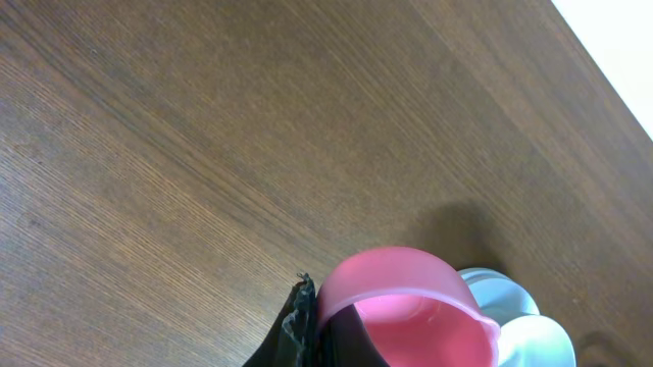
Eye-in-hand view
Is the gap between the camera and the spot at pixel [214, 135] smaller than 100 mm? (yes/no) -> No.
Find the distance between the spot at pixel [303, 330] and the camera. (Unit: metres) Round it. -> That's 0.07 m.
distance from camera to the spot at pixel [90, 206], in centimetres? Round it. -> Close to 25 cm.
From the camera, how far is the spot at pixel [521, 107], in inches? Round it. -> Looks like 15 in.
